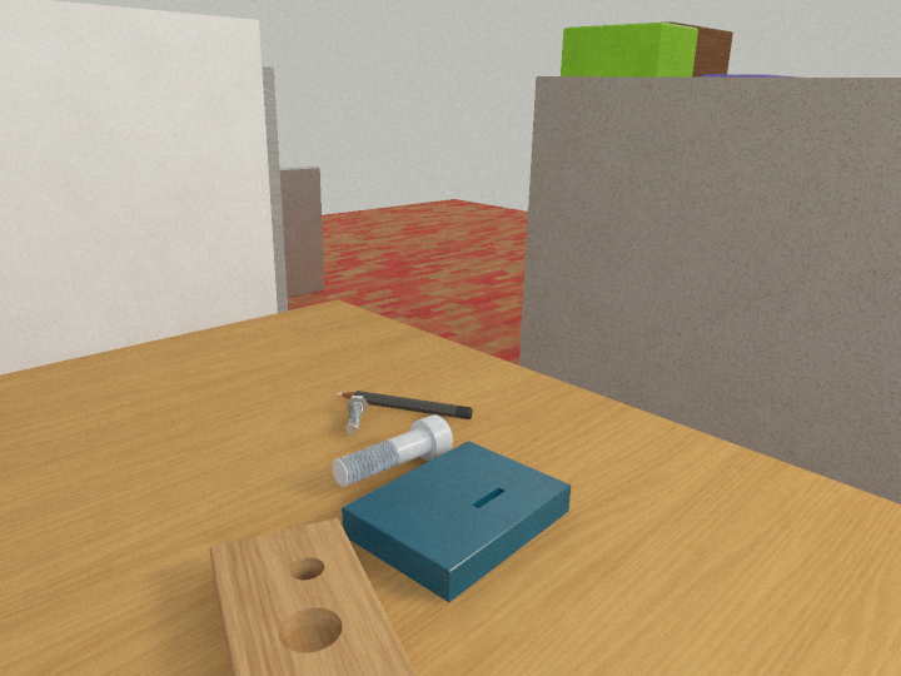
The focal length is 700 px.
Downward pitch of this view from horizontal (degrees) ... 20
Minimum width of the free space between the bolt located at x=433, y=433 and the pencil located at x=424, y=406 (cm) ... 4.0
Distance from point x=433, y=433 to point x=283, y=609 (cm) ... 15.2
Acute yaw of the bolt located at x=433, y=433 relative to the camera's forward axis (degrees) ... 48
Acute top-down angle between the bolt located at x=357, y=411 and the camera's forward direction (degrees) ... 2
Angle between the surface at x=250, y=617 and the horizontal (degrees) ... 0
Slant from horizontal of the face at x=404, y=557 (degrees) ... 90
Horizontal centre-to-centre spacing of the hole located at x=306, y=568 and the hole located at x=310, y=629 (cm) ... 3.6
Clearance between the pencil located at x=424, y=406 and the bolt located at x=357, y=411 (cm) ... 0.8
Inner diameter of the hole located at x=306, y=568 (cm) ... 1.5
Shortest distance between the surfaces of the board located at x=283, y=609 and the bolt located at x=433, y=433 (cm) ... 4.2
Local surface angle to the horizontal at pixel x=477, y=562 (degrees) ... 90
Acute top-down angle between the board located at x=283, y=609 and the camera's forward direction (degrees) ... 25
